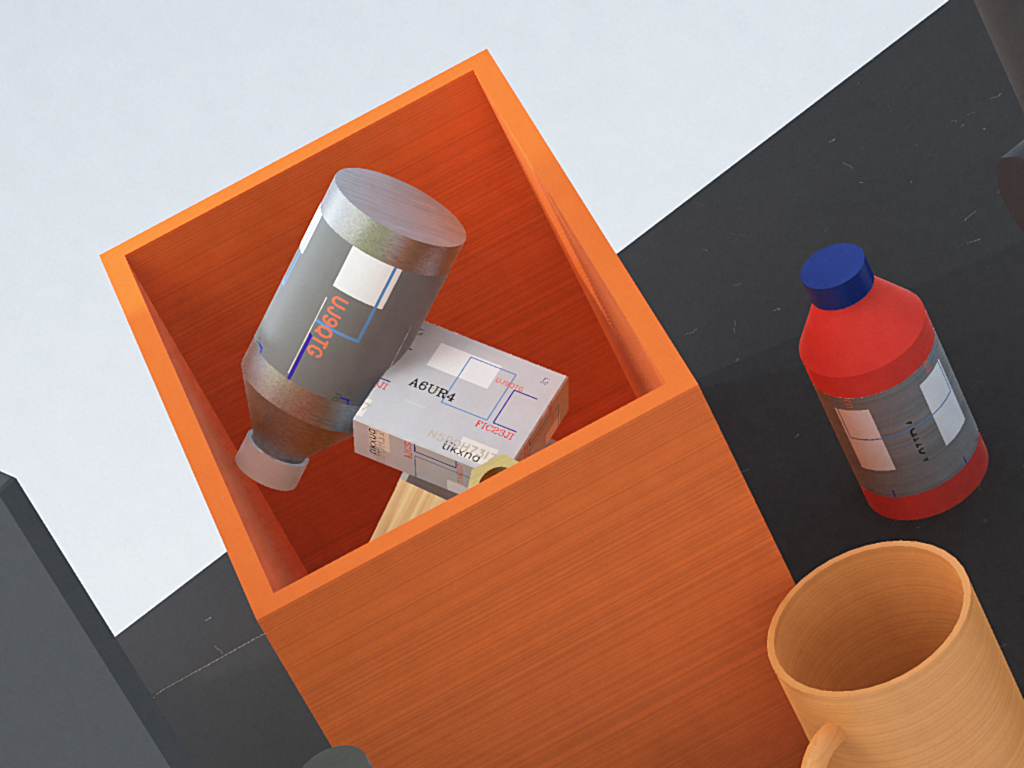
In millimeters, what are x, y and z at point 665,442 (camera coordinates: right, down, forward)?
(62, 24, 1773)

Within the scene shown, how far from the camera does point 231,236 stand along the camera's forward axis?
200.6 centimetres

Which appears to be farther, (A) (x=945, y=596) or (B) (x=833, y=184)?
(B) (x=833, y=184)

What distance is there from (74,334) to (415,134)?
6.436 feet

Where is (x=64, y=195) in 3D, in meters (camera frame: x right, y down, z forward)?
(-0.418, -0.176, 4.116)

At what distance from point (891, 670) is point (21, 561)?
528 millimetres

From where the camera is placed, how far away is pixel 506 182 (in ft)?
6.67

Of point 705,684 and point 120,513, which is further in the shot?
point 120,513

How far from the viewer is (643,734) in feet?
6.06

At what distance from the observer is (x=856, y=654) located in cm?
184.9

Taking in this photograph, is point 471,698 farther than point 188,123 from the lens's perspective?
No

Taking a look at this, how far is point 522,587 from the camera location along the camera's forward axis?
1790 millimetres

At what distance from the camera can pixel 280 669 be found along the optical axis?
207.7cm

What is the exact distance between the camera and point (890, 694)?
1.76m

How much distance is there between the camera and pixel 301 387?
6.262 feet

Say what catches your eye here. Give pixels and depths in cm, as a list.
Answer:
- bottle (341, 318): 189.5 cm

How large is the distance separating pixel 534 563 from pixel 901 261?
1.373 feet

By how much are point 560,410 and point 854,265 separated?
0.14m
